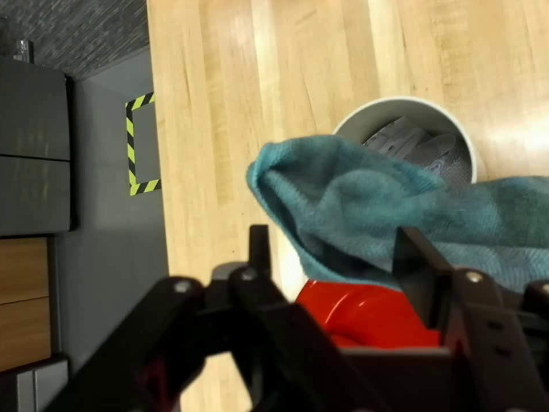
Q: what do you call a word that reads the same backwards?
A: a palindrome
Q: What is the distance between the camera and the spot at pixel (16, 187)?
A: Seen from the camera, the spot at pixel (16, 187) lies at a depth of 2119 mm.
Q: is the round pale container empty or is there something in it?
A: something grey inside
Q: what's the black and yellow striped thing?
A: hazard tape on the floor
Q: Can you see whether the spot at pixel (36, 110) or the towel seen at (378, 212) is farther from the camera?
A: Out of the spot at pixel (36, 110) and the towel seen at (378, 212), the one further from the camera is the spot at pixel (36, 110).
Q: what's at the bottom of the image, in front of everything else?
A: It's the black gripper the camera is mounted on.
